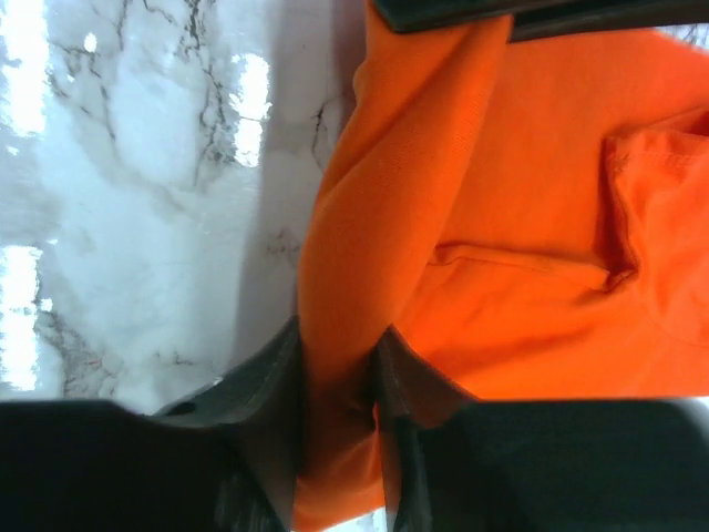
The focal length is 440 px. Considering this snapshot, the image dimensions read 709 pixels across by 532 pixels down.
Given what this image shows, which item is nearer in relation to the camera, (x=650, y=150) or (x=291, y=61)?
(x=291, y=61)

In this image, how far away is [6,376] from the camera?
136 mm

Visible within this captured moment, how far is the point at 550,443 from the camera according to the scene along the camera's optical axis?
32 mm

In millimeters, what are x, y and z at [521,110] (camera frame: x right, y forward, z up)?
(72, 191, 70)

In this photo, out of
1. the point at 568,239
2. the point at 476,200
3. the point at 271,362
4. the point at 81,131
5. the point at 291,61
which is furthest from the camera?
the point at 568,239

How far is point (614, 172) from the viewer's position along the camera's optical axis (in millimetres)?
213

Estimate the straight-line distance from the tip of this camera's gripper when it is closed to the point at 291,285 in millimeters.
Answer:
31

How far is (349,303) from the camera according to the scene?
0.390 ft

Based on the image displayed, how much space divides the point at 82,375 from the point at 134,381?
0.64 inches

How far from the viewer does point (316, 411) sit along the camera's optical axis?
12.4cm

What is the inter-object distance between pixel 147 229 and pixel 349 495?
0.108 meters

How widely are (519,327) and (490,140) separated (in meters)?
0.087

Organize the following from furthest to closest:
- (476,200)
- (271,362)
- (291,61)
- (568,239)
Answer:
(568,239), (476,200), (291,61), (271,362)

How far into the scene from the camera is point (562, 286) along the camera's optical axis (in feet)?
0.691

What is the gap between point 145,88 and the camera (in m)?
0.139

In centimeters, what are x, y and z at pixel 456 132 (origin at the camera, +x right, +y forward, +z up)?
(2.6, 11.4, 3.6)

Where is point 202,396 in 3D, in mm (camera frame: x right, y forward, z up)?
(-30, 83, -24)

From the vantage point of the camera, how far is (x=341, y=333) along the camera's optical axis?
0.394ft

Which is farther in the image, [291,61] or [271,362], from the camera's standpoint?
[291,61]

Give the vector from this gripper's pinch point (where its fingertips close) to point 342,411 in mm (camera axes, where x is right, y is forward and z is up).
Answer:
(2, -23, -22)

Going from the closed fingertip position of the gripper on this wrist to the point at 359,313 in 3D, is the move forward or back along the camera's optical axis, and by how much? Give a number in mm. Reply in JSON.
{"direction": "back", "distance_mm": 30}

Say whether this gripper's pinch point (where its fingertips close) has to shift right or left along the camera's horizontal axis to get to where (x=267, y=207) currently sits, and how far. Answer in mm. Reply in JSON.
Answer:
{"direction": "left", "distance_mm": 27}

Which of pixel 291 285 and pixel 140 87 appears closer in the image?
pixel 140 87

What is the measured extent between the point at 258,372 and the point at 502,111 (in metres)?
0.155

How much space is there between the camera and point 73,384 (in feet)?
0.472

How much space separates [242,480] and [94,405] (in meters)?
0.035

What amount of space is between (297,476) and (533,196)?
6.17 inches
